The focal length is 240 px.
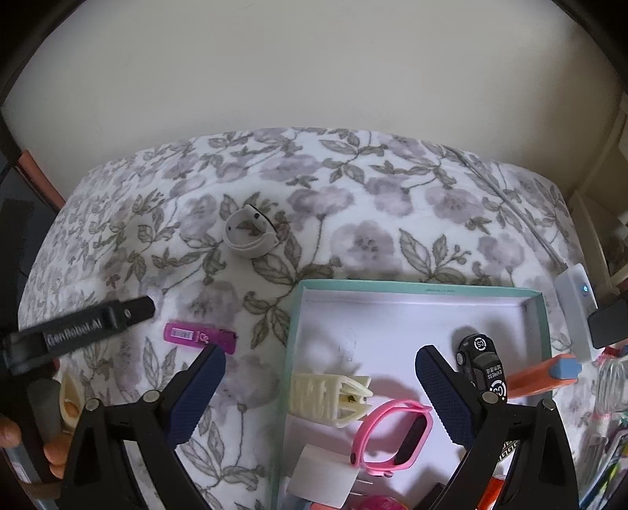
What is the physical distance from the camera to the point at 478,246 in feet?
0.701

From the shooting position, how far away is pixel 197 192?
0.292 m

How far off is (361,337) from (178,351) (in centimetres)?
17.2

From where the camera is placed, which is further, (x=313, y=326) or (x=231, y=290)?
(x=231, y=290)

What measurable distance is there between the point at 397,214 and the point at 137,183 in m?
0.454

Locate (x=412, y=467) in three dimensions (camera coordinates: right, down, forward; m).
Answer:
(0.074, 0.150, 0.134)

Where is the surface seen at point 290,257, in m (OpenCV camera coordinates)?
(-0.027, -0.018, 0.229)

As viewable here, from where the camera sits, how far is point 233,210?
0.872 ft

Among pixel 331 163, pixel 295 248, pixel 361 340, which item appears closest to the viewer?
pixel 361 340

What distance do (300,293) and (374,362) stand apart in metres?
0.079

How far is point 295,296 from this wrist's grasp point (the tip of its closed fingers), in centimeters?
5.9

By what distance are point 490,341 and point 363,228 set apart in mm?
160

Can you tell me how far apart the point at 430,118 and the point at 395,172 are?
0.427 ft

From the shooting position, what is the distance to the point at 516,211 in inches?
8.91

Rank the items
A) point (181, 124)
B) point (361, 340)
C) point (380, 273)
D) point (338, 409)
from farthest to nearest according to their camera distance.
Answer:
point (181, 124), point (380, 273), point (361, 340), point (338, 409)

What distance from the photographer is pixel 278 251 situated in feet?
0.768

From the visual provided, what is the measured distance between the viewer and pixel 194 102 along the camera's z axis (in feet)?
1.043

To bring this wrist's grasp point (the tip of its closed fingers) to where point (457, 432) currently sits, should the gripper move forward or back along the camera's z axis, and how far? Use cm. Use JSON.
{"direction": "back", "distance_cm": 6.6}

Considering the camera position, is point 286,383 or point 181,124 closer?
point 286,383

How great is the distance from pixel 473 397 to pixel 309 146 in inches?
13.26

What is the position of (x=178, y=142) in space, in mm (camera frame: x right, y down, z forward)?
(-289, -275, 381)

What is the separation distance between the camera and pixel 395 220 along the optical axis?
23.6cm

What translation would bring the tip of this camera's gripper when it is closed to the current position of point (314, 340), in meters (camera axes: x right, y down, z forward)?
(-0.005, 0.016, 0.062)

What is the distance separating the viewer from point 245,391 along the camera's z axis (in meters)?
0.179

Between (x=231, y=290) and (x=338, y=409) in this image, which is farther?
(x=231, y=290)

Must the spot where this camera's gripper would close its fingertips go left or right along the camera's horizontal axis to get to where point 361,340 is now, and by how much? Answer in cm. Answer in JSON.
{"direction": "right", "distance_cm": 3.3}

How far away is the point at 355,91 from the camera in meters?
0.272
